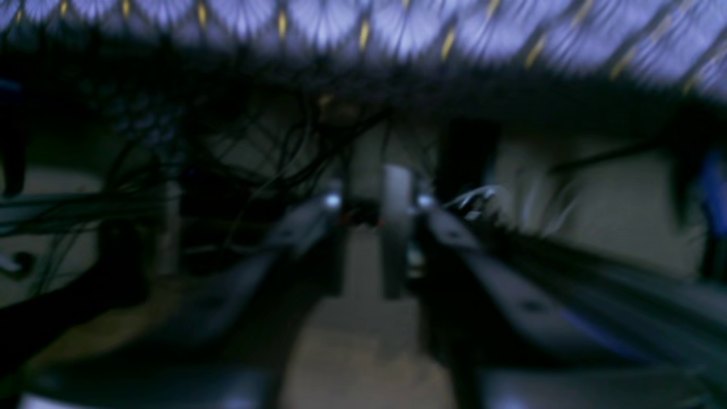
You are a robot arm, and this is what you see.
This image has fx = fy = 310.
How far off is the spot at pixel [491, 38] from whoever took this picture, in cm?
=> Approximately 14.3 cm
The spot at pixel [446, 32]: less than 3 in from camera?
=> No
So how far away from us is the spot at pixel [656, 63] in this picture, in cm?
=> Approximately 14.0 cm
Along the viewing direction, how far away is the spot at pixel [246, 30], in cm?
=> Approximately 15.0 cm
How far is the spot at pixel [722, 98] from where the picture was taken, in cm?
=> Approximately 14.6 cm
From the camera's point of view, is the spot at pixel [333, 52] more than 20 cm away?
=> No
